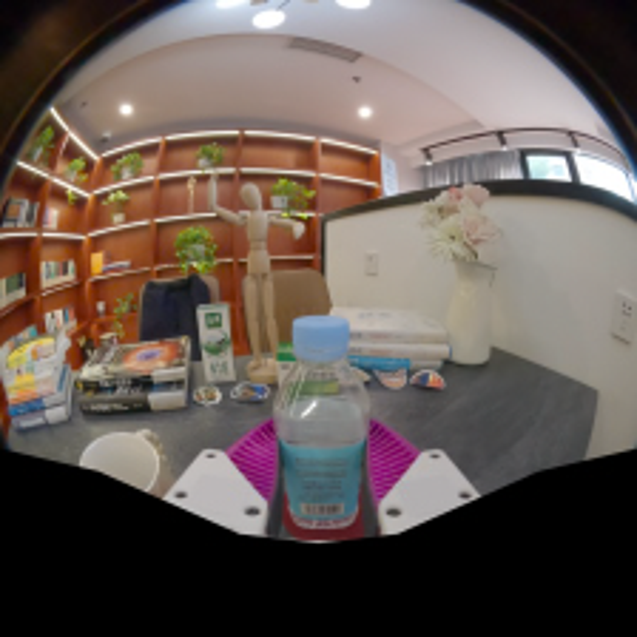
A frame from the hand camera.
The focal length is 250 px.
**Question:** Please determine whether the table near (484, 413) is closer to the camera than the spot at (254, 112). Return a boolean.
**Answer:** true

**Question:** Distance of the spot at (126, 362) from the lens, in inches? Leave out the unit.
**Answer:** 13.0

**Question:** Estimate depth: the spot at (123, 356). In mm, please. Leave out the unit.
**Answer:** 347

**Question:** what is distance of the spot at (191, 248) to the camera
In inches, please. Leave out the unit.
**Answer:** 74.3

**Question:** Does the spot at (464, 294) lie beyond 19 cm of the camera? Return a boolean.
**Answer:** true

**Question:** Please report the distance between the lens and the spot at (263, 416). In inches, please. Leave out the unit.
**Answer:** 12.2

